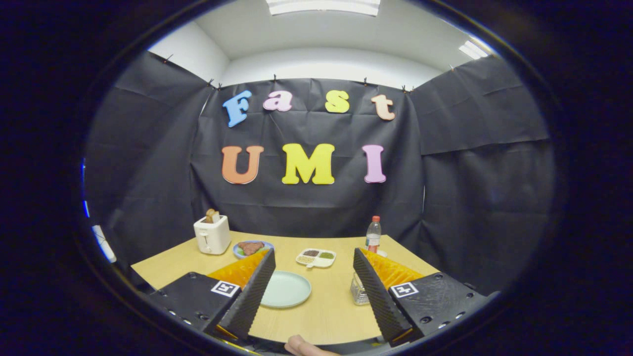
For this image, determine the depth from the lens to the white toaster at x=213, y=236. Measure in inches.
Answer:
20.6 inches
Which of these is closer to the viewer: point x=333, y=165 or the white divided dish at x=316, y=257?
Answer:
the white divided dish at x=316, y=257
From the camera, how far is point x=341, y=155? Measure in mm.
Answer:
1119 millimetres
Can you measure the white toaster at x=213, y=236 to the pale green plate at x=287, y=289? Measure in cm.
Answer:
39.8 centimetres
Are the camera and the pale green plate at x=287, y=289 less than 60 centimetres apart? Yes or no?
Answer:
yes
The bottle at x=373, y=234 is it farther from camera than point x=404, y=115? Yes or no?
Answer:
no
